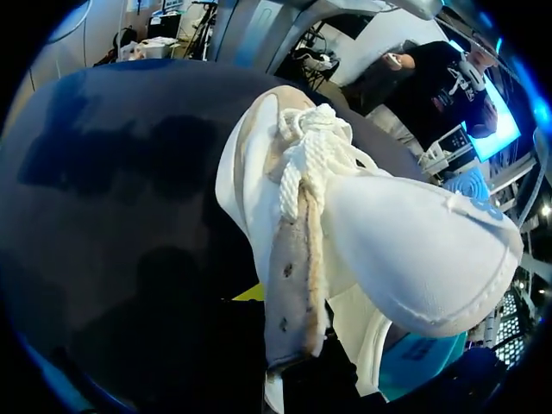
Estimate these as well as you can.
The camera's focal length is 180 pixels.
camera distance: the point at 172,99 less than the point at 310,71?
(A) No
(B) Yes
B

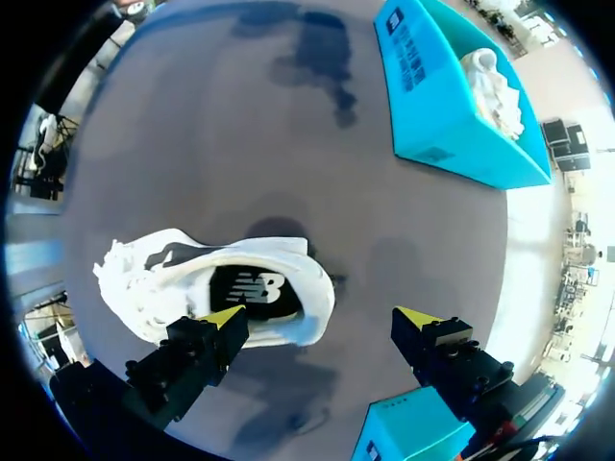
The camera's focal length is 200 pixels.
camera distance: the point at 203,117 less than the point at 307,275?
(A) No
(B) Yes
A

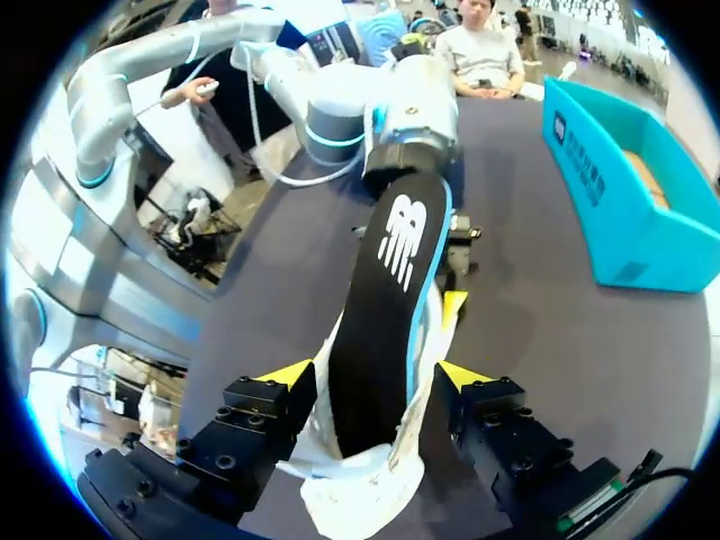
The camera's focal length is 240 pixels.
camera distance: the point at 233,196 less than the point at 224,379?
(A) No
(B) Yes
A

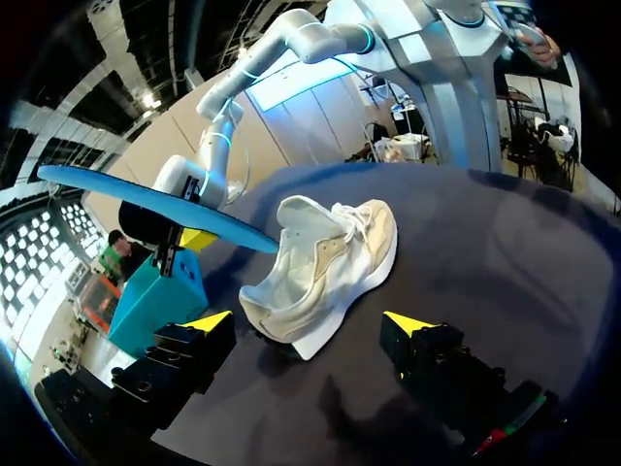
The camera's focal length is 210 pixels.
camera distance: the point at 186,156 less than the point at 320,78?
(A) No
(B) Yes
A

